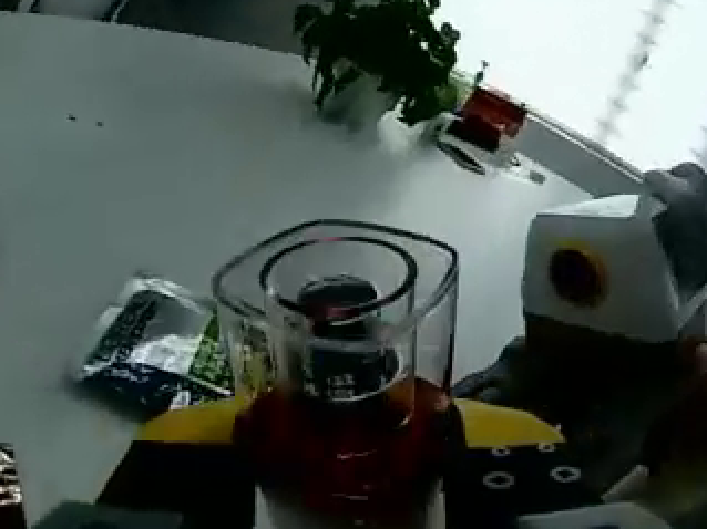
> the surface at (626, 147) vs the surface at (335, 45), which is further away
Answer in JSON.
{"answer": "surface at (626, 147)"}
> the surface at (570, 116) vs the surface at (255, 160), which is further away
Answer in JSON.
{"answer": "surface at (570, 116)"}
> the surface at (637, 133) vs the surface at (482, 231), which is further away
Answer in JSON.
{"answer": "surface at (637, 133)"}
